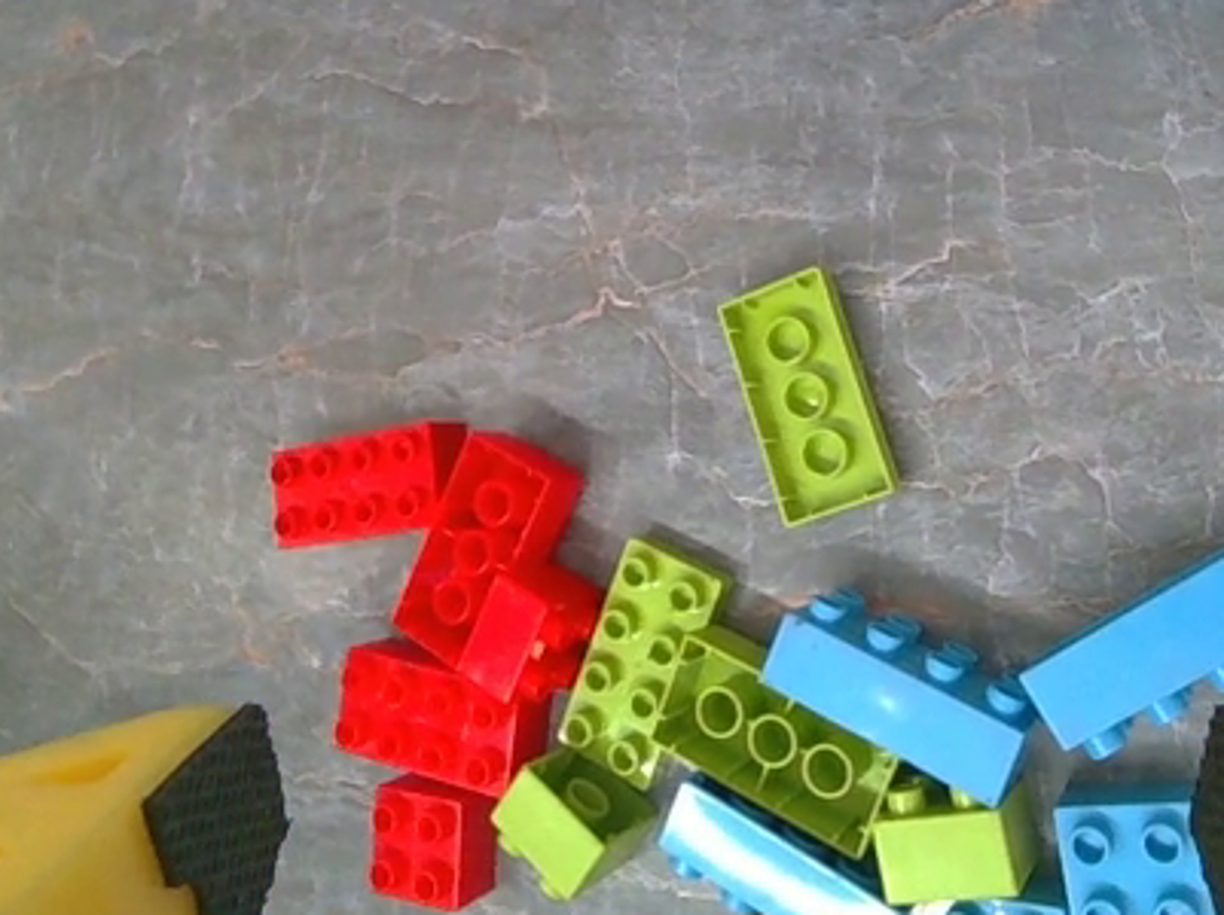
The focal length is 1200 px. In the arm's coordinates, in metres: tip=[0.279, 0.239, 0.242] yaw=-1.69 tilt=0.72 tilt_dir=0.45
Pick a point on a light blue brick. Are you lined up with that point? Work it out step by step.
Light blue brick: pixel (822, 901)
Spot straight below the gripper: (1118, 567)
Offset right in the image ~ -0.067 m
Offset up in the image ~ -0.080 m
Image right, in the arm's axes = (cos(yaw), sin(yaw)) = (cos(-1.69), sin(-1.69)) = (-0.119, -0.993)
Image up, in the arm's axes = (-sin(yaw), cos(yaw)) = (0.993, -0.119)
Move = offset right * image right + offset up * image up = -0.067 * (-0.119, -0.993) + (-0.080) * (0.993, -0.119) = (-0.071, 0.076) m
New position = tip + move = (0.279, 0.239) + (-0.071, 0.076) = (0.208, 0.315) m
Length of the move = sqrt((-0.071)**2 + 0.076**2) = 0.104 m
Lined up (within 0.02 m)? 0.104 >= 0.02, so no
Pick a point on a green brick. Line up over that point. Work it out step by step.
Green brick: pixel (801, 373)
Spot straight below the gripper: (1118, 567)
Offset right in the image ~ -0.078 m
Offset up in the image ~ 0.050 m
Image right, in the arm's axes = (cos(yaw), sin(yaw)) = (cos(-1.69), sin(-1.69)) = (-0.119, -0.993)
Image up, in the arm's axes = (-sin(yaw), cos(yaw)) = (0.993, -0.119)
Move = offset right * image right + offset up * image up = -0.078 * (-0.119, -0.993) + 0.050 * (0.993, -0.119) = (0.059, 0.072) m
New position = tip + move = (0.279, 0.239) + (0.059, 0.072) = (0.338, 0.311) m
Length of the move = sqrt(0.059**2 + 0.072**2) = 0.093 m
Lined up to begin with (within 0.02 m)? 0.093 >= 0.02, so no
